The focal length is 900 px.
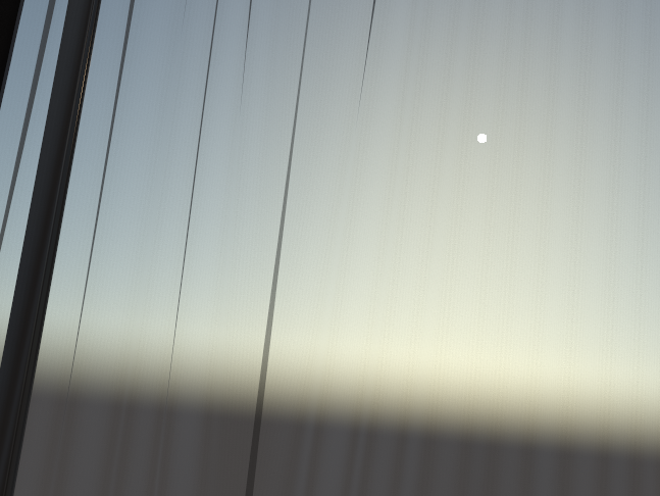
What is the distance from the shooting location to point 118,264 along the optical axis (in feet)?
7.08

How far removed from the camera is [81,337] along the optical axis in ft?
6.87

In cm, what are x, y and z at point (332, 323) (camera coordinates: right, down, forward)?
(0, 16, 192)

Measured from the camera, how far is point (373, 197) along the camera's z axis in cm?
201

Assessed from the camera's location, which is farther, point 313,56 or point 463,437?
point 313,56

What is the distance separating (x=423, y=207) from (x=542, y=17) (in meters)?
0.51

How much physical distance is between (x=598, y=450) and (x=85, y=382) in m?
1.14

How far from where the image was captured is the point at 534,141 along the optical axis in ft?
6.44

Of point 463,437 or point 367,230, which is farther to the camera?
point 367,230

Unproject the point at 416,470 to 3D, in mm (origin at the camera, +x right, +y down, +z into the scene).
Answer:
(177, 457, 1835)

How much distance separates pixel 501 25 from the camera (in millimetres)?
2048

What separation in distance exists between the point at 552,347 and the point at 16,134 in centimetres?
146

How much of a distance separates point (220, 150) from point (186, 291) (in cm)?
35

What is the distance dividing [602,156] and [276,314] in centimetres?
79

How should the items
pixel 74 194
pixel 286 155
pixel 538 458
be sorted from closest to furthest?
pixel 538 458 < pixel 286 155 < pixel 74 194

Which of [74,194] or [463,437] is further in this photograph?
[74,194]

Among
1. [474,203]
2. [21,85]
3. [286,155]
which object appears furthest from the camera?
[21,85]

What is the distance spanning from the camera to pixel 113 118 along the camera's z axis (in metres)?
2.20

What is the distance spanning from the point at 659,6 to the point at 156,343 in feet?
4.47

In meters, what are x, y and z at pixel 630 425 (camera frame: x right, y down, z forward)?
(0.60, 0.35, 1.75)

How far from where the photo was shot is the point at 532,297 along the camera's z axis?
191 centimetres

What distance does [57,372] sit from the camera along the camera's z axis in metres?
2.17

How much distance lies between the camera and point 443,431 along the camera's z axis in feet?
6.03
